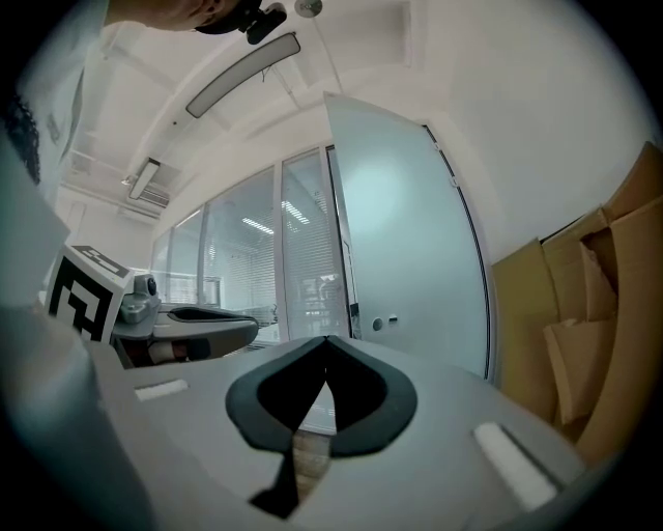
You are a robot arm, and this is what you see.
Q: Estimate the distance from the camera to the door at <409, 240>. [mm]
A: about 553 mm
Q: Seen from the camera, which is farther off, pixel <267, 238> or pixel <355, 196>?
A: pixel <267, 238>
Q: Distance of pixel <326, 144> from the lens? [mm]
A: about 1081 mm
Q: Which of these two is further from the camera: pixel <218, 171>, pixel <278, 140>?
A: pixel <218, 171>
Q: I need to know if pixel <315, 334> is closer than 2000 mm to the camera. True or false?
A: true
Q: Tell me how far into the scene pixel <230, 305> sits, measured from the camera. [mm]
A: about 1144 mm
